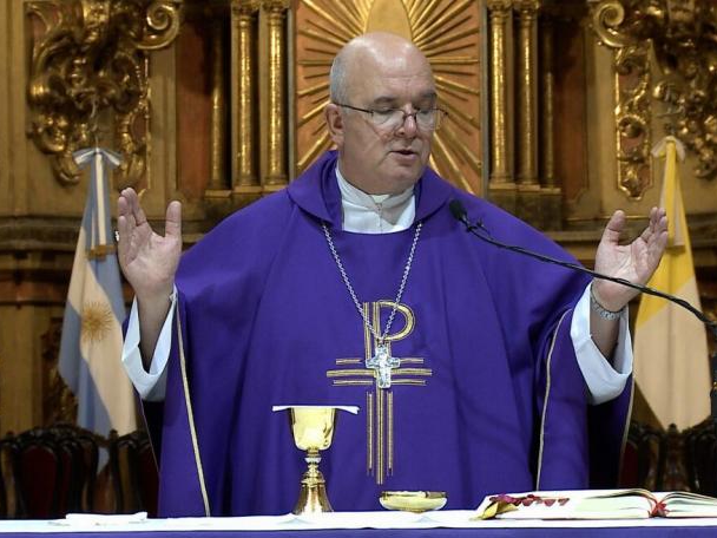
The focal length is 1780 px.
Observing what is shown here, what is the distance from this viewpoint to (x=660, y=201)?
34.4 ft

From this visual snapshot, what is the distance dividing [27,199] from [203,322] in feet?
20.1

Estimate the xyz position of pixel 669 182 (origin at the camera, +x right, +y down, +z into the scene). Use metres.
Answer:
(1.79, -0.50, 10.20)

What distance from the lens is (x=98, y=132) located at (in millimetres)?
11406

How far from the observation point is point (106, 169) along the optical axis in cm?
1048

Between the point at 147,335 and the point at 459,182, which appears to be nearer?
the point at 147,335

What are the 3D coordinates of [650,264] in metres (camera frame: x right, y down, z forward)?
(0.77, -0.01, 4.65)

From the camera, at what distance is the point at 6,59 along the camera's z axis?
11.0m

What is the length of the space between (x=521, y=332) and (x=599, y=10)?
6179 mm

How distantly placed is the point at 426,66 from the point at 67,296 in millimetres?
5725

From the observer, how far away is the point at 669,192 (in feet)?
33.4

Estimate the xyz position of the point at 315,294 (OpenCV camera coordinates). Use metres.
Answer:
(-0.13, 0.07, 5.24)

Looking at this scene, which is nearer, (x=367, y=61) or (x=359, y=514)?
(x=359, y=514)

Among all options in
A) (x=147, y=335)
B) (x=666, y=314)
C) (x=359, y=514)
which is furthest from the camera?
(x=666, y=314)

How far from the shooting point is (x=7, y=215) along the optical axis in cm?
1097

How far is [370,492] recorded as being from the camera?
4.92m

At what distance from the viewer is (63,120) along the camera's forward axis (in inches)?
444

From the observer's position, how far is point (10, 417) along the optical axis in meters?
10.8

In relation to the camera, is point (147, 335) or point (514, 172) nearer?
point (147, 335)

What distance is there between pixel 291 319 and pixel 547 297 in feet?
2.47

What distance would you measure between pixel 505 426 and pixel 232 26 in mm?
6647

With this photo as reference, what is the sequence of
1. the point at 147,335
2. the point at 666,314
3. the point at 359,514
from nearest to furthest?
the point at 359,514 < the point at 147,335 < the point at 666,314

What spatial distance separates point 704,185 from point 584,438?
628cm
